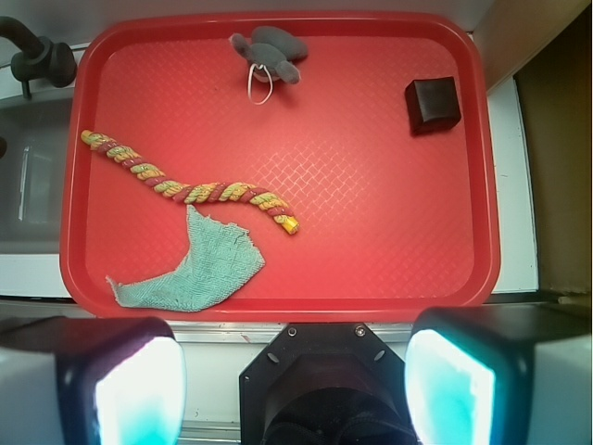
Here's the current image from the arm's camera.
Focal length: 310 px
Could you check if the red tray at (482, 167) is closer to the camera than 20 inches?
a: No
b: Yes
b
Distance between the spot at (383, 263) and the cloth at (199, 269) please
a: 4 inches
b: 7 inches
b
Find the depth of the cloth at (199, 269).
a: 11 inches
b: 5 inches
a
